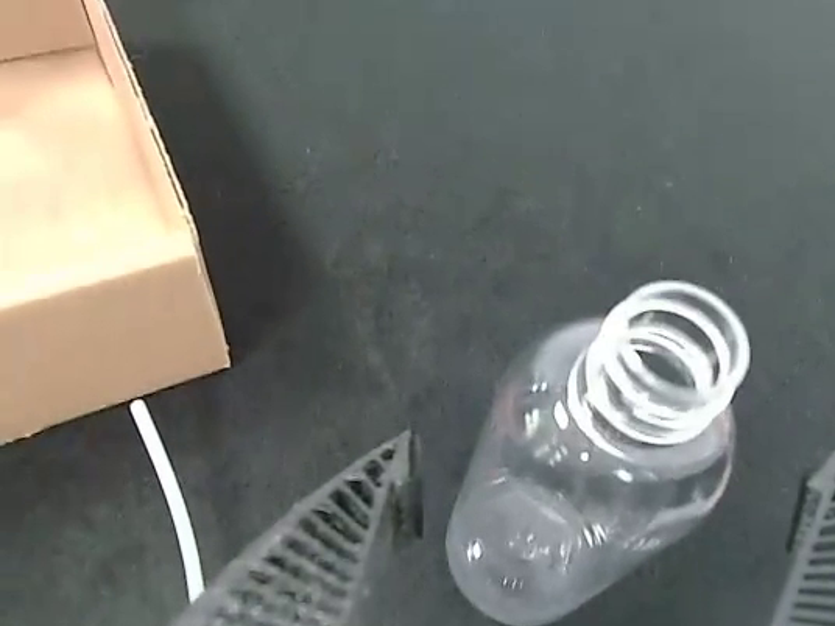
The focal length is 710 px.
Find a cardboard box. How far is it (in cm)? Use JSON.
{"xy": [109, 312], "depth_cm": 15.1}
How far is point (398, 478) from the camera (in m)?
0.122
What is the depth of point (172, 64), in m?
0.249
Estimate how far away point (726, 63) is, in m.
0.293
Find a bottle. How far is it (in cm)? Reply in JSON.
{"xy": [603, 455], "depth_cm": 10.4}
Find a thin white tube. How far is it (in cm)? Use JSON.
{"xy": [140, 413], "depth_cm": 16.8}
